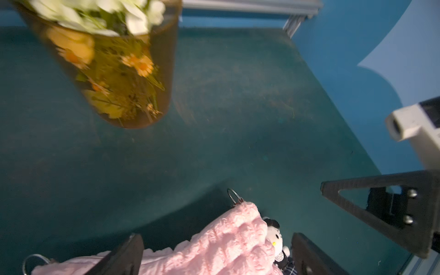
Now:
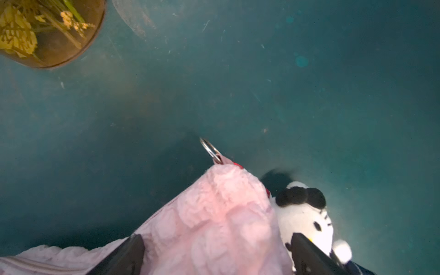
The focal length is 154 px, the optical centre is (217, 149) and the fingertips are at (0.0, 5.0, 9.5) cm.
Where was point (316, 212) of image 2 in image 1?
[276, 230]
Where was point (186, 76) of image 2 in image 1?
[212, 153]
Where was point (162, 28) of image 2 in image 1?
[200, 125]
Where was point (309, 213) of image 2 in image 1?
[273, 230]
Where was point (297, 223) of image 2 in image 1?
[268, 234]
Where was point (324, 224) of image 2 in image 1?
[279, 236]
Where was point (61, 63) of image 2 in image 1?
[134, 127]
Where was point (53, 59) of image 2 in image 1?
[131, 124]
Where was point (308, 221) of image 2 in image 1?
[273, 234]
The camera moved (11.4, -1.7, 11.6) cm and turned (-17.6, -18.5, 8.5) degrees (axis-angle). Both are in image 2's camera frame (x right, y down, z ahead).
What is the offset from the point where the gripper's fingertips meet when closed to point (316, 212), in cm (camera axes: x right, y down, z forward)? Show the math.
Match in image 1: (276, 230)
Lens distortion: small, but non-square pixels can throw off triangulation
Depth ~ 11.6 cm
Right of the camera ~ 7.5 cm
Down from the camera ~ 4.4 cm
From the fingertips = (right, down, depth) - fingertips = (7.5, 4.4, 11.6) - (0.0, 5.0, 9.5) = (7.5, -0.6, 2.1) cm
Would closing now pinch that exact spot? no
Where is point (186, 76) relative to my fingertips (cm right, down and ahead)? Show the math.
Match in image 1: (212, 153)
Lens distortion: small
With the camera's turn undone = (212, 153) rotated by (17.6, 18.5, -8.5) degrees = (261, 100)
Disparity in x = 261 - 186 = 75 px
Pixels from centre = 261 - 217 = 44 px
Depth = (focal length * move right - pixels from centre * move ahead) / disparity = (154 * 11.4 - 44 * 11.6) / 75 = (1755.6 - 510.4) / 75 = 1245.2 / 75 = 16.6 cm
Right of the camera ~ -3.3 cm
Down from the camera ~ -7.4 cm
From the fingertips = (right, down, depth) - fingertips = (-3.3, -7.4, 16.6) - (0.0, 5.0, 9.5) = (-3.3, -12.4, 7.1) cm
Would closing now pinch that exact spot? no
